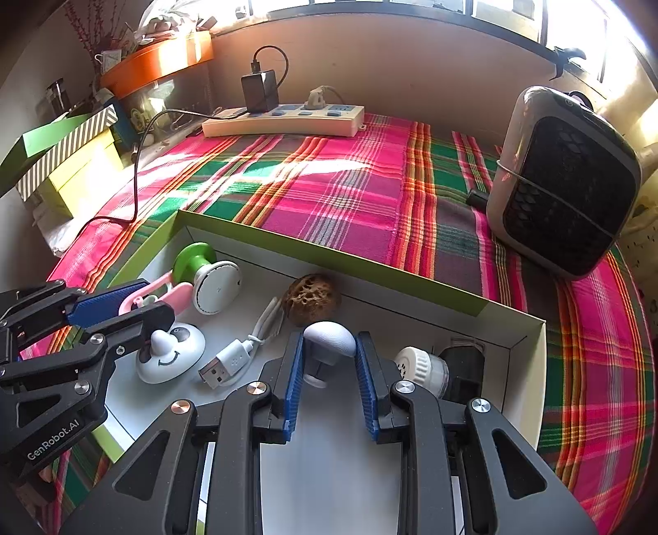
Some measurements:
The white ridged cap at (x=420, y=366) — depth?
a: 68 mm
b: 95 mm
b
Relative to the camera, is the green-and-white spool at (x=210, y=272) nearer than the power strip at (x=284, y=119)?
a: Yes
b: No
a
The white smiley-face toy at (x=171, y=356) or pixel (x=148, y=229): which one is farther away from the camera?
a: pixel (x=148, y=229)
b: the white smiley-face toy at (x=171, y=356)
a
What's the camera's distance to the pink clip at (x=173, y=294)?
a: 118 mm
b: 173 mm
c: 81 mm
a
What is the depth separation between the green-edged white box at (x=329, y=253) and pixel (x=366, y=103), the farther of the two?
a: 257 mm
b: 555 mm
a
